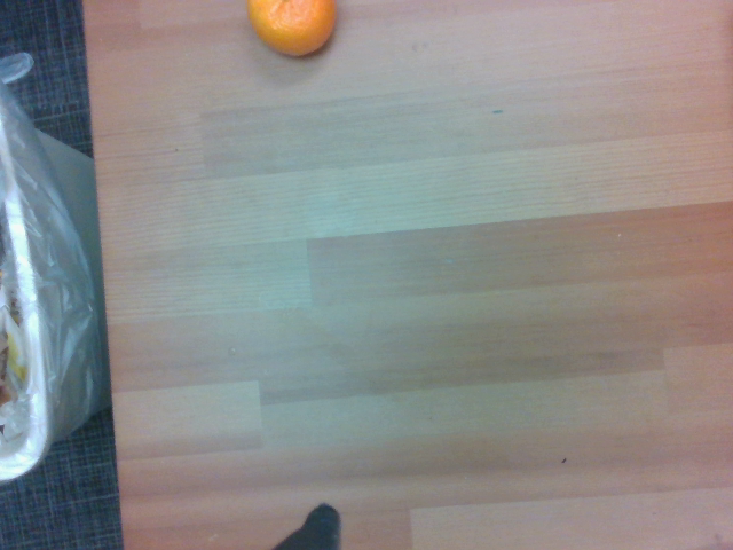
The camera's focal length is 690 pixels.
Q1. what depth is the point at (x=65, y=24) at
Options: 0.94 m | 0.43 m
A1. 0.94 m

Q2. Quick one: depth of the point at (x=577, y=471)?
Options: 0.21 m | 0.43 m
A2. 0.43 m

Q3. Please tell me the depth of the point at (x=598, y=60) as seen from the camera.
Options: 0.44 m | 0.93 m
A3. 0.44 m

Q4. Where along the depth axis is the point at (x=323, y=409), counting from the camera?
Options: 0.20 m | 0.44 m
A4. 0.44 m

